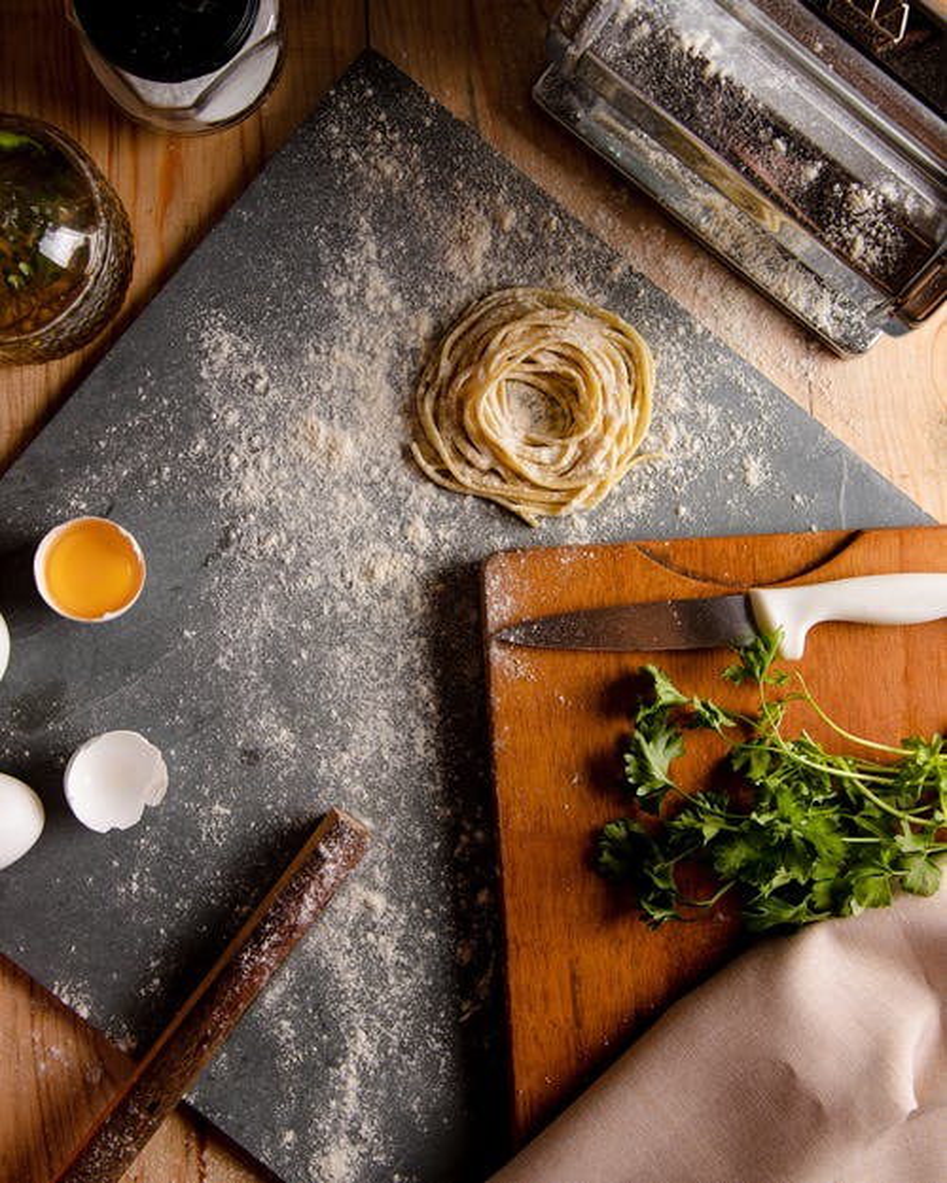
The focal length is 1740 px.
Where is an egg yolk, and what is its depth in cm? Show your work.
Position in the image: (93, 568)
Edges: (74, 616), (110, 523)
Span in the image = √((110 − 74)² + (616 − 523)²) = 100 px
Actual span ≈ 3.9 cm
Distance = focal length × actual span ÷ span in the image = 1740 × 3.9 ÷ 100 = 67.9 cm
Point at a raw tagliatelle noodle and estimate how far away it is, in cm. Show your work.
Position in the image: (535, 404)
Edges: (411, 451), (650, 358)
Span in the image = √((650 − 411)² + (451 − 358)²) = 256 px
Actual span ≈ 10.3 cm
Distance = focal length × actual span ÷ span in the image = 1740 × 10.3 ÷ 256 = 70.0 cm
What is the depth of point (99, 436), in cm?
69.2
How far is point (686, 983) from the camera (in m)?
0.680
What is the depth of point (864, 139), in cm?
62.6
